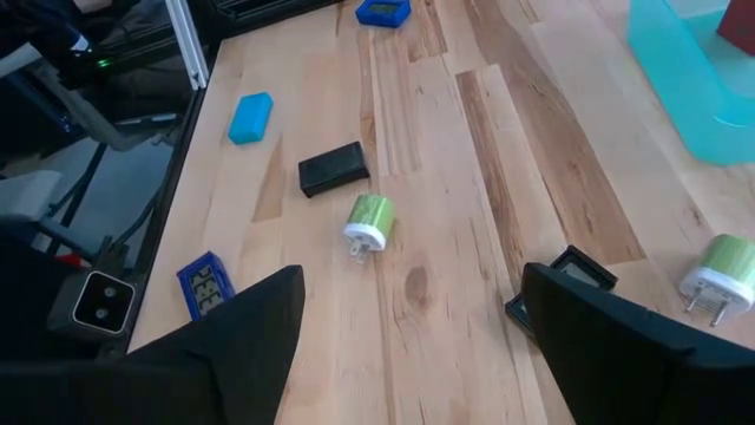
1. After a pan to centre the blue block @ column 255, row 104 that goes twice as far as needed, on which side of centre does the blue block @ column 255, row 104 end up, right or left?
Right.
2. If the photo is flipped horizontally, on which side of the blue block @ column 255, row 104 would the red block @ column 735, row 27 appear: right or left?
Left.
